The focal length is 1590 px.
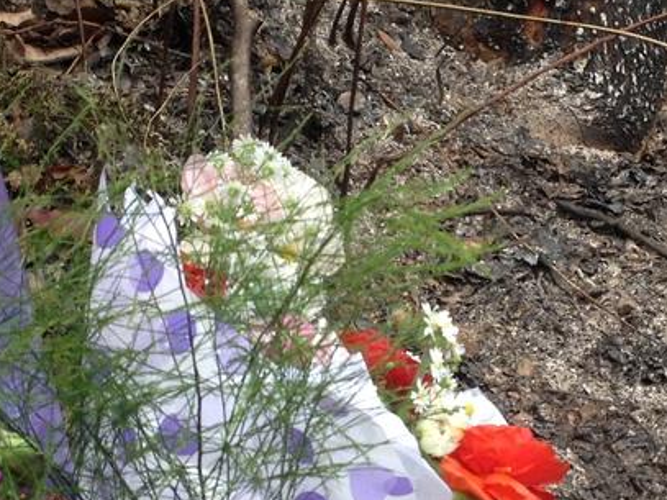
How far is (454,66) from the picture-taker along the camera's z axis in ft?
9.82

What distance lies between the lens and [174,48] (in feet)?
9.39

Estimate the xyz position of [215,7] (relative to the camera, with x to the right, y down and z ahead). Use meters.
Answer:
(-0.21, -0.44, 2.87)

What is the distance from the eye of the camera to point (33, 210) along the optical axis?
171cm

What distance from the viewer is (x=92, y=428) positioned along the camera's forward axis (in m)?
1.39

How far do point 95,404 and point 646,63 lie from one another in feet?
6.29

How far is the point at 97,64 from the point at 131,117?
48 centimetres

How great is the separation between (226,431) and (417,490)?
23 cm

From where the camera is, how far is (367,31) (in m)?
3.01

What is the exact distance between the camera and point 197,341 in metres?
1.47

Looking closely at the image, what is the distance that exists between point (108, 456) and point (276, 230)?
29cm

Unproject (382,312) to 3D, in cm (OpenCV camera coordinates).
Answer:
(5, 7, 172)

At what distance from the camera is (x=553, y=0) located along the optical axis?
9.83 feet

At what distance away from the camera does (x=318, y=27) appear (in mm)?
3023

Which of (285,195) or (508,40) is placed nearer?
(285,195)

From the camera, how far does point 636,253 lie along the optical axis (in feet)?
9.32

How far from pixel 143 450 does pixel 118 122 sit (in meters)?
0.98

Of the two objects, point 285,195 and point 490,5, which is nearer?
point 285,195

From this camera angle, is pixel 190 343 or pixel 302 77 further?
pixel 302 77

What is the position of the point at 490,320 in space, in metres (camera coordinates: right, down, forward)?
(0.26, 0.12, 2.64)

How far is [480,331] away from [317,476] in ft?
3.90
